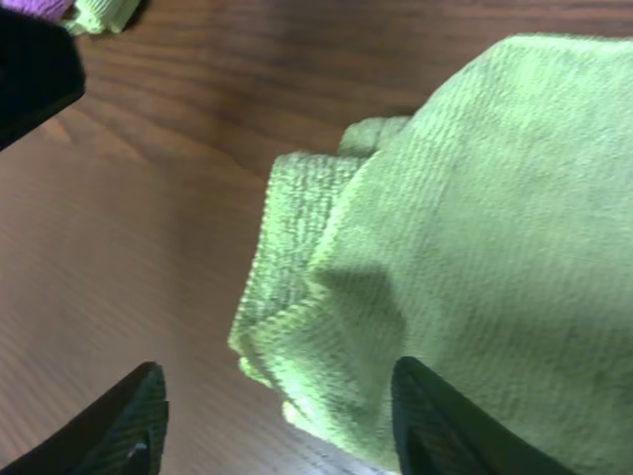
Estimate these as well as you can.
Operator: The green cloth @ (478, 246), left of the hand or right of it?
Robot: Right.
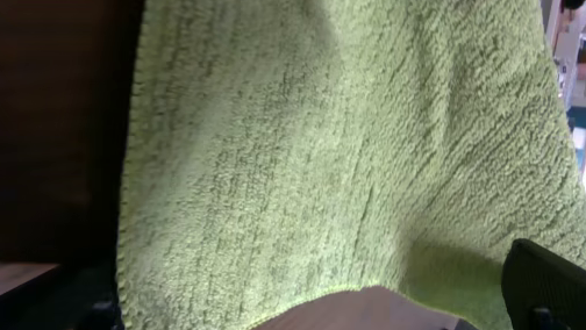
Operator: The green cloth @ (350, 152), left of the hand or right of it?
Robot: Right.
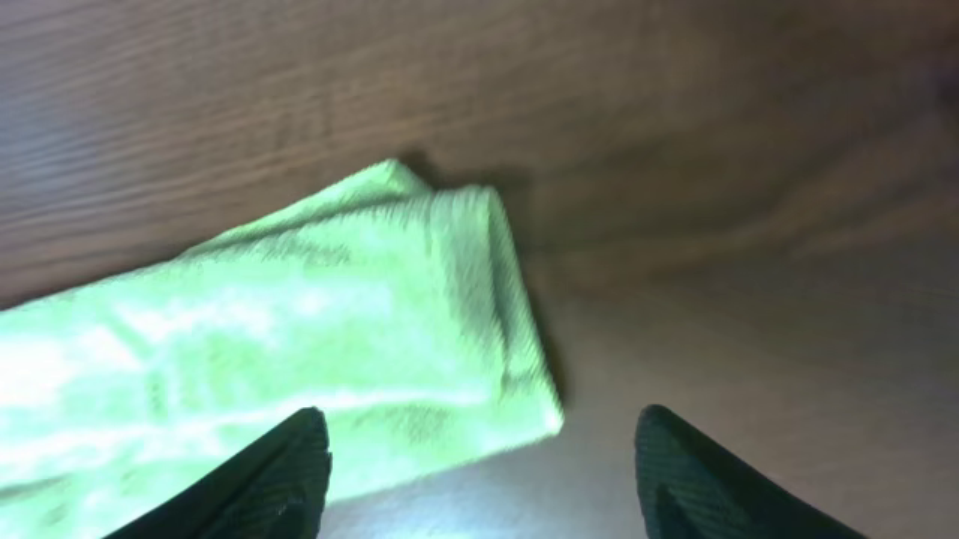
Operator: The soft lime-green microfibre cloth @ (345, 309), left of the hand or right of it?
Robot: Left.
